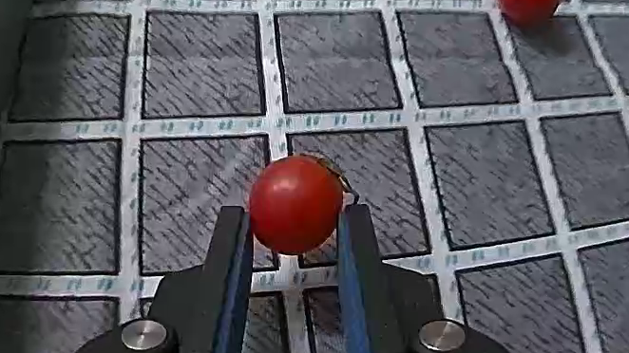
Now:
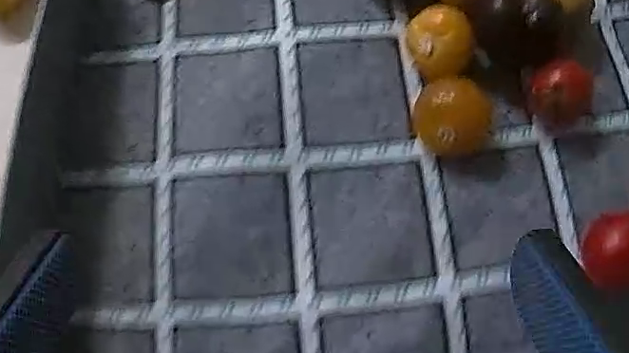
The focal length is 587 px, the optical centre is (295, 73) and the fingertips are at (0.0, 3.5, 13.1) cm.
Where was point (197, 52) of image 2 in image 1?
out of view
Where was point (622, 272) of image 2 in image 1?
[534, 15]
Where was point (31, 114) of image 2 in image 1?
out of view
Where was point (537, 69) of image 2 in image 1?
out of view
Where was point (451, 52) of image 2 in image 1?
out of view
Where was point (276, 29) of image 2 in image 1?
out of view
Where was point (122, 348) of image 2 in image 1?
[98, 31]
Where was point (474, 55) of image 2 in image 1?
out of view
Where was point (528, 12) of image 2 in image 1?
out of view
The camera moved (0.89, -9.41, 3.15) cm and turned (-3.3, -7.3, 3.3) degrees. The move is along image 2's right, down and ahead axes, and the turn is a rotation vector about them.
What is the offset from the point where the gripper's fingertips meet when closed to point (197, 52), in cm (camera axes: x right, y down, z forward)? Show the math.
Match in image 1: out of view, so can't triangulate
Depth by eye ~ 19.0 cm
Right of the camera = (x - centre x) * depth / focal length = (197 - 295) * 19.0 / 587 = -3.2 cm
Down from the camera = (y - centre y) * depth / focal length = (52 - 73) * 19.0 / 587 = -0.7 cm
From the fingertips = (right, down, depth) - fingertips = (-3.2, -0.7, 19.0) - (0.0, 3.5, 13.1) = (-3.2, -4.2, 5.9) cm
If I closed now, would that point be between the fingertips? no
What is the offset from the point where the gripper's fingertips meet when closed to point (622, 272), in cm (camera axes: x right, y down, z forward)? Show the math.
Match in image 1: (534, 15)
Lens distortion: too large to triangulate
Depth by eye ~ 13.5 cm
Right of the camera ~ 8.9 cm
Down from the camera ~ 5.4 cm
From the fingertips = (right, down, depth) - fingertips = (8.9, 5.4, 13.5) - (0.0, 3.5, 13.1) = (8.9, 1.9, 0.4) cm
If I closed now, would that point be between the fingertips? no
